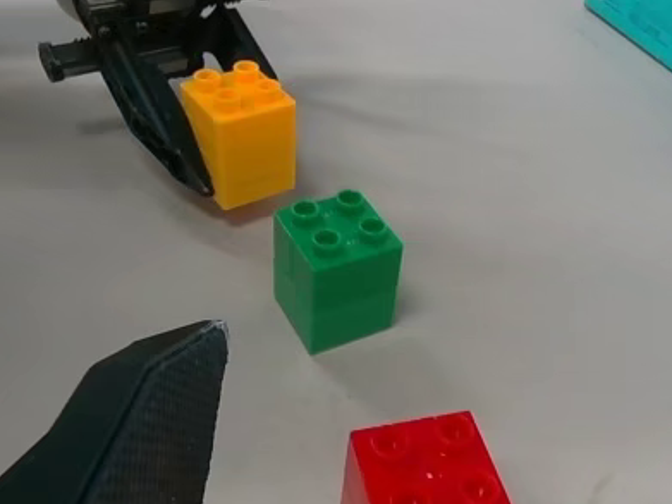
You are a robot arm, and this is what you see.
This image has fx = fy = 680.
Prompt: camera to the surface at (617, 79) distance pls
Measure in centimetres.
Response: Close to 38.4cm.

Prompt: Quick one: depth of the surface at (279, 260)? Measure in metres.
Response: About 0.222m from the camera.

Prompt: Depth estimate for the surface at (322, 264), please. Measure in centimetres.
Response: 19.9cm, roughly.

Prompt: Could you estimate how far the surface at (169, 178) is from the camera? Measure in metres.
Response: The camera is 0.281m from the surface at (169, 178).

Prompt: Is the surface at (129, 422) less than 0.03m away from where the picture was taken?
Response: No

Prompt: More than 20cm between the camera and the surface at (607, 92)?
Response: Yes

